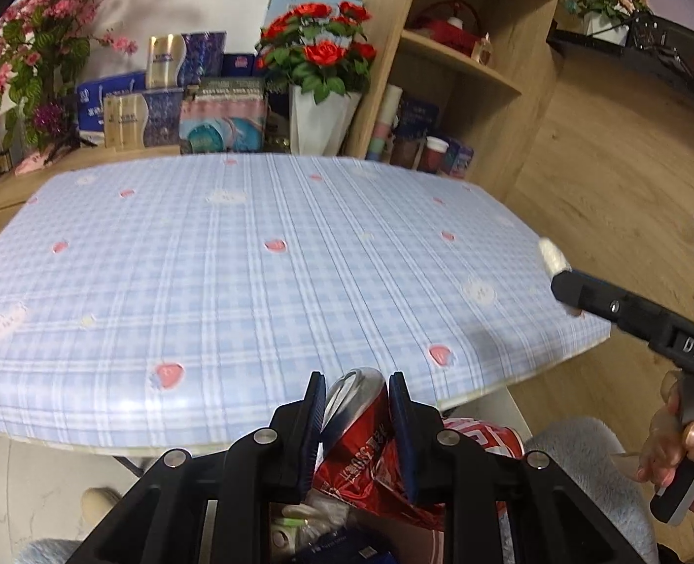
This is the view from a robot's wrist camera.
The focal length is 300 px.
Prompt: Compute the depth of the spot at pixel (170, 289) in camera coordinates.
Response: 27.4 centimeters

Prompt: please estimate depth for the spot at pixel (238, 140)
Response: 59.6 centimeters

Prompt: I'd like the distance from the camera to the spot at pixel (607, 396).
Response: 53.5 centimeters

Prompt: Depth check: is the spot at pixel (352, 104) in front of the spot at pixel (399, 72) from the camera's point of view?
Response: yes

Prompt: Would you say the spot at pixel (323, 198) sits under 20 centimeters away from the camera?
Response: no

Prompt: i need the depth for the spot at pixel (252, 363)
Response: 23.7 centimeters

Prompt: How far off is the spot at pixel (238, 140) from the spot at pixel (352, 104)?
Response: 27.8 centimeters

